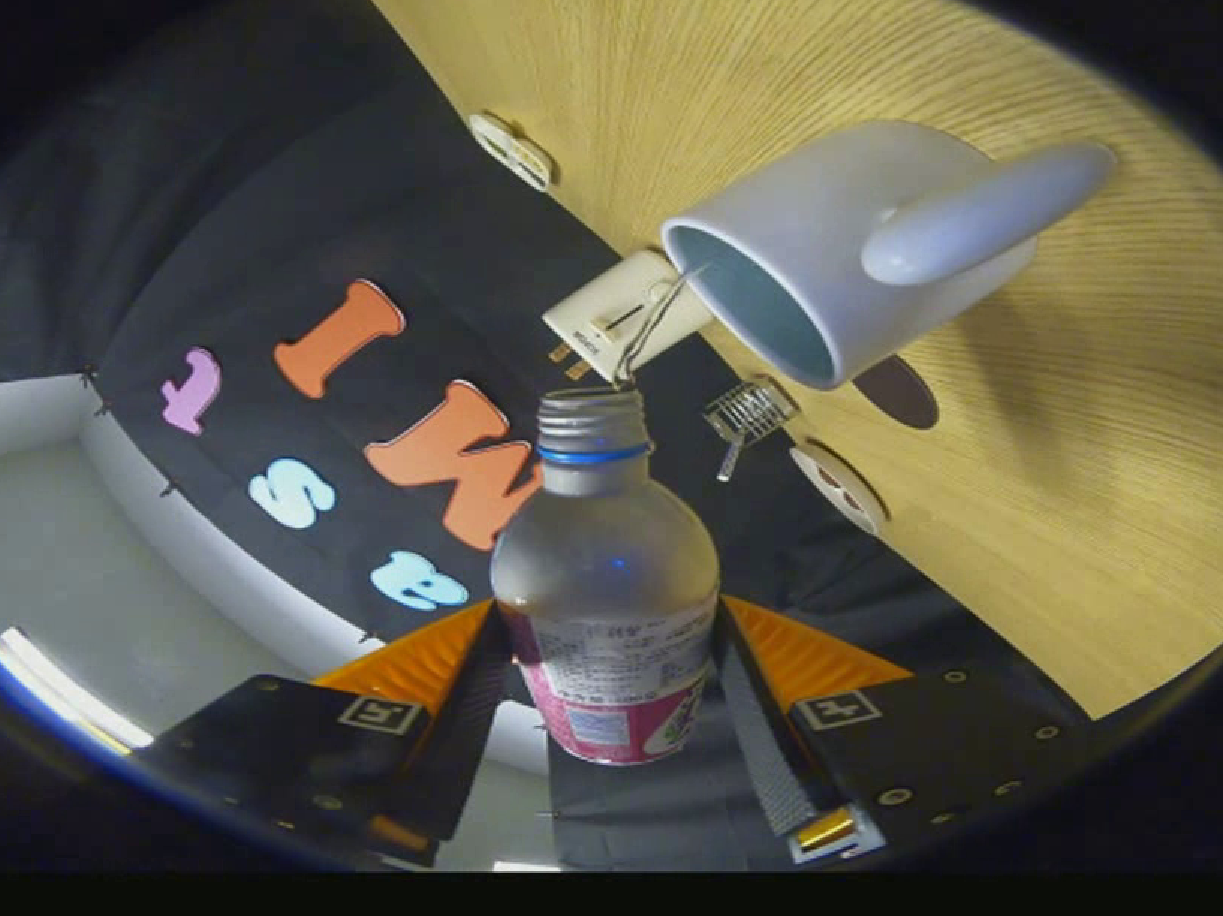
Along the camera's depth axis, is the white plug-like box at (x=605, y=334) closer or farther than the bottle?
farther
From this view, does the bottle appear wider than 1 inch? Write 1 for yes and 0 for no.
1
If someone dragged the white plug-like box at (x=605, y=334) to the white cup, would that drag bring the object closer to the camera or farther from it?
closer
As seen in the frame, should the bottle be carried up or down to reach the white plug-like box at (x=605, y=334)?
up
